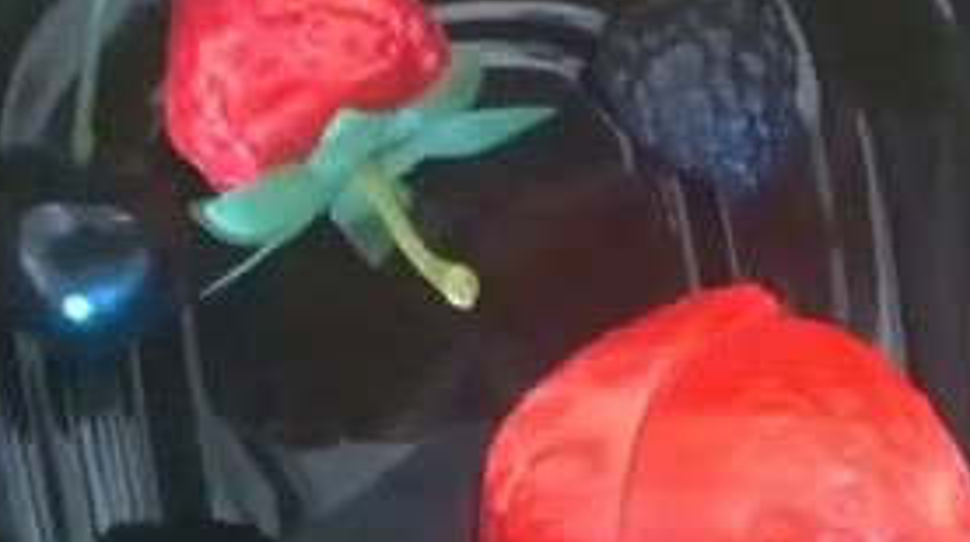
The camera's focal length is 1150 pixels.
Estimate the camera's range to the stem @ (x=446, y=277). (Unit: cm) 14 cm.
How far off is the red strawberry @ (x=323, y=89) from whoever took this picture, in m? 0.12 m.
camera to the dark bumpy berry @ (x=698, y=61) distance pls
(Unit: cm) 13 cm.
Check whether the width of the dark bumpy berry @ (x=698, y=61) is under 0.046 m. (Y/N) Y.
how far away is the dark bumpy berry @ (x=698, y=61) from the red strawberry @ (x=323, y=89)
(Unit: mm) 43 mm.
